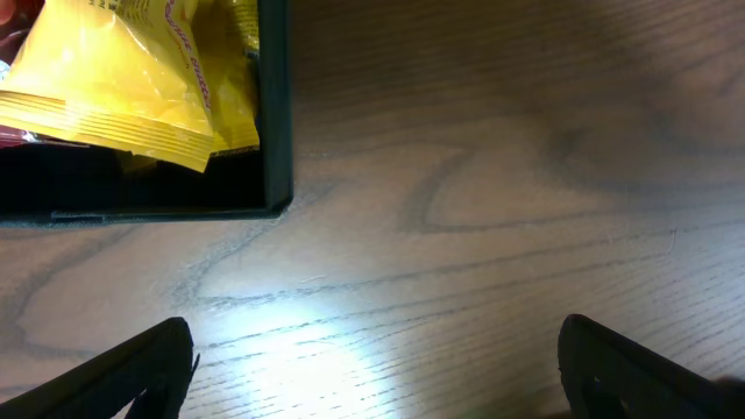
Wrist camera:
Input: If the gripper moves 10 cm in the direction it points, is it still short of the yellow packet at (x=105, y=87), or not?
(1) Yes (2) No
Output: 2
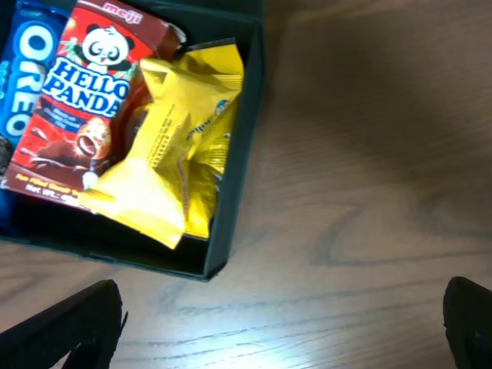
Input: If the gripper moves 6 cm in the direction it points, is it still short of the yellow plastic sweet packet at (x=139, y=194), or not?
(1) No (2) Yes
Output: 2
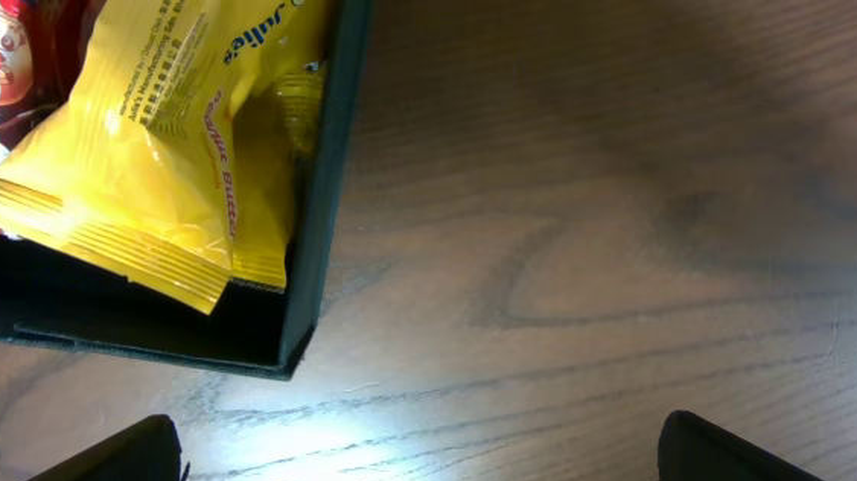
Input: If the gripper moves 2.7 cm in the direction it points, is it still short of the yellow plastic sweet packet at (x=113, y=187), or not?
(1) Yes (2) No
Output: 1
